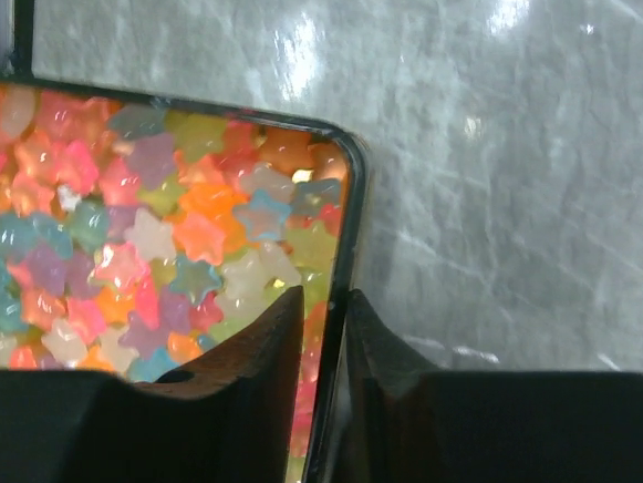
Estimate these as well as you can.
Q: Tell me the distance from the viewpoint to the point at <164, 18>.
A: 167 mm
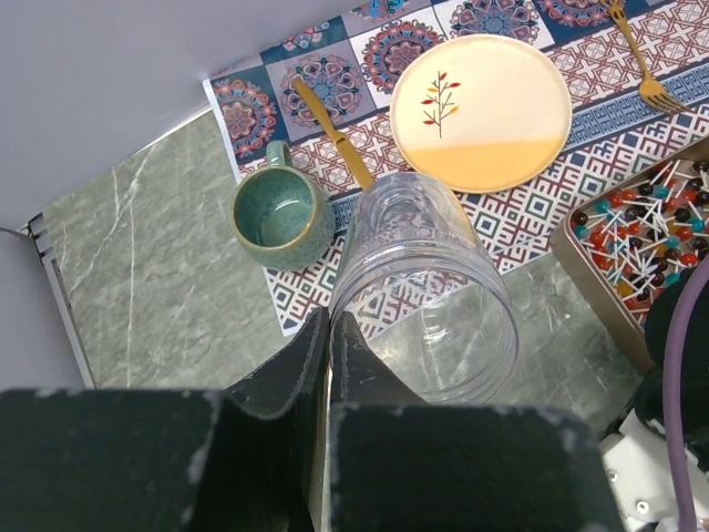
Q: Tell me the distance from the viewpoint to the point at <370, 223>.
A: 176 mm
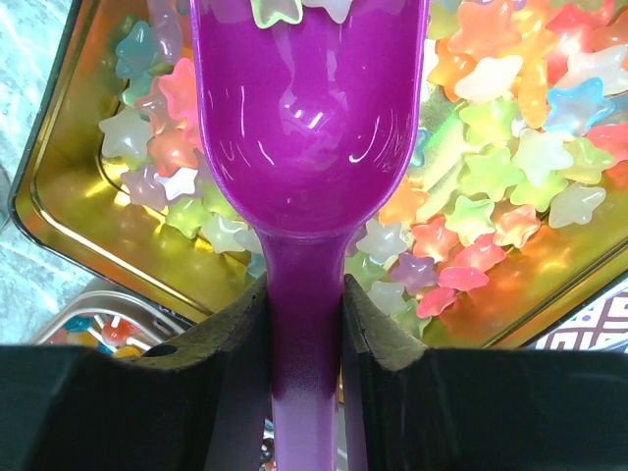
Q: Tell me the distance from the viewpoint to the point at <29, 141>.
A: 115 mm
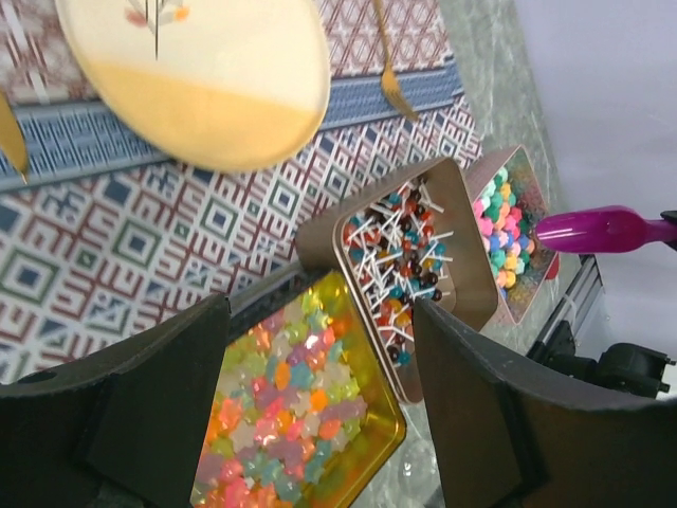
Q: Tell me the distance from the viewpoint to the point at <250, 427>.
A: 306 mm
